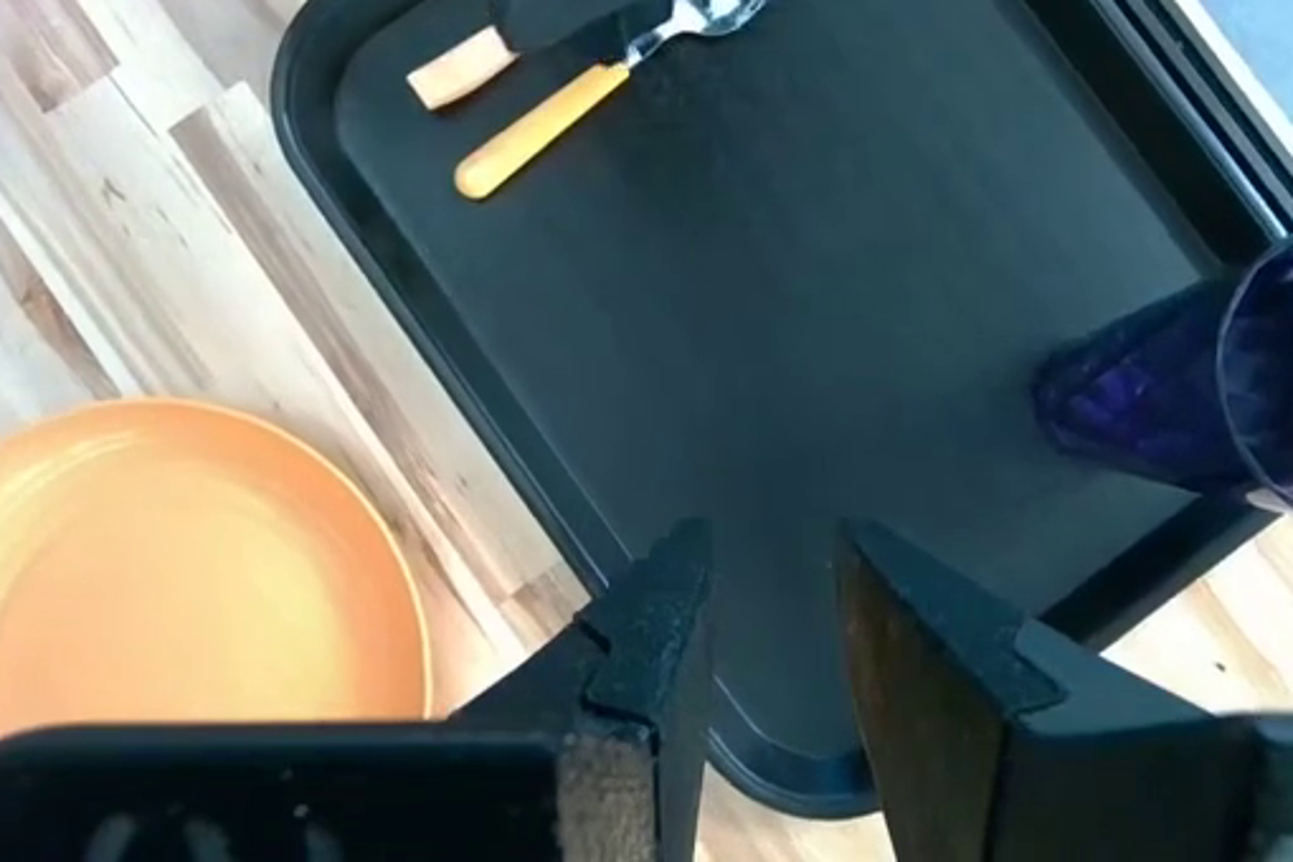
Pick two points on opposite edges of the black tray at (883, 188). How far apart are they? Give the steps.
Actual size ≈ 38.0 cm
Edges: (504, 464), (1158, 2)
Size in pixels = √((1158 − 504)² + (464 − 2)²) = 801 px
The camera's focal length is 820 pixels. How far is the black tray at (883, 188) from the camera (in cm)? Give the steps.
Distance from the camera = focal length × actual size ÷ size in pixels = 820 × 38.0 ÷ 801 = 38.9 cm
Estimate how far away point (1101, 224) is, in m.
0.400
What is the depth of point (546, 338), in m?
0.392
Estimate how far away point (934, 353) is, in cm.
39.5
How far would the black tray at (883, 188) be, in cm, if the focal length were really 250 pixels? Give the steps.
Distance from the camera = focal length × actual size ÷ size in pixels = 250 × 38.0 ÷ 801 = 11.9 cm
